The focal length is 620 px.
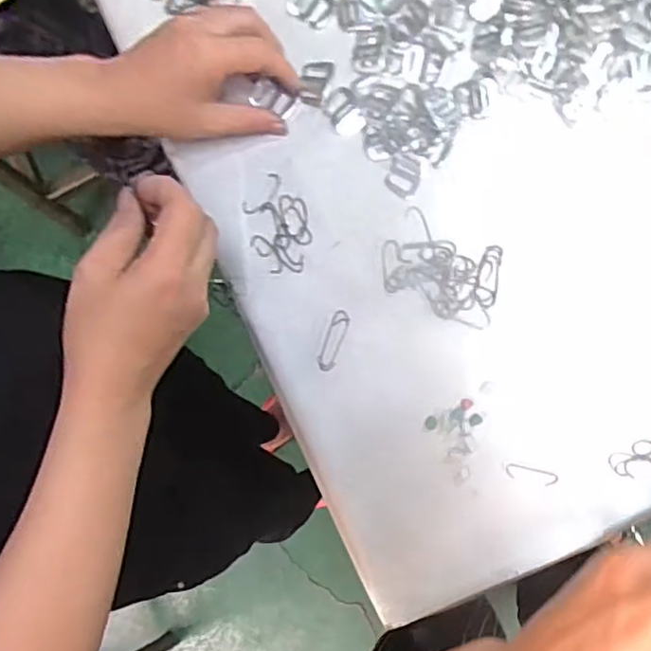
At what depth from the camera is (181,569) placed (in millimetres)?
595

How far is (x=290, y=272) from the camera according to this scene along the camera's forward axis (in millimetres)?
524

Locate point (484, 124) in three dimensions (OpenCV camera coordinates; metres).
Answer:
(0.127, -0.147, 0.510)

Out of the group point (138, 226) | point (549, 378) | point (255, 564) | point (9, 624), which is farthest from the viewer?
point (255, 564)

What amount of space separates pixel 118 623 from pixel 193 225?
1.138 meters

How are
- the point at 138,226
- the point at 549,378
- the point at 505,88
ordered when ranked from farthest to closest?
the point at 505,88 > the point at 549,378 > the point at 138,226

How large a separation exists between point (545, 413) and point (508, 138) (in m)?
0.212

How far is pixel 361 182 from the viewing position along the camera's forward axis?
1.723 feet

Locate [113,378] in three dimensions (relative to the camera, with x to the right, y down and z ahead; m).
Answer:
(-0.110, 0.034, 0.371)

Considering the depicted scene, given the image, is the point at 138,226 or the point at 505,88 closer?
the point at 138,226

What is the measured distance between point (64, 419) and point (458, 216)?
0.307 metres

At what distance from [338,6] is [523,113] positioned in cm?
16.3

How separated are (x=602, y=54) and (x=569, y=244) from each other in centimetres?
13.5

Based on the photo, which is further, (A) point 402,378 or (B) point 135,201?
(A) point 402,378

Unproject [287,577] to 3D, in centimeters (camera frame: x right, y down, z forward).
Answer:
(-7.8, 52.7, 125.5)

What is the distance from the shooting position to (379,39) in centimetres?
54.0

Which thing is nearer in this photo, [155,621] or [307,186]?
[307,186]

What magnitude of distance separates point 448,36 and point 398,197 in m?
0.126

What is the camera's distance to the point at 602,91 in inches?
19.21

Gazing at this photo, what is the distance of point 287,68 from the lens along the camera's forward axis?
20.92 inches

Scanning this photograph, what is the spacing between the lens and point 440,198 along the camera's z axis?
507 mm

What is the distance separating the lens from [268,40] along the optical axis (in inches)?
20.32

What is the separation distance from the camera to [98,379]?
1.208 feet
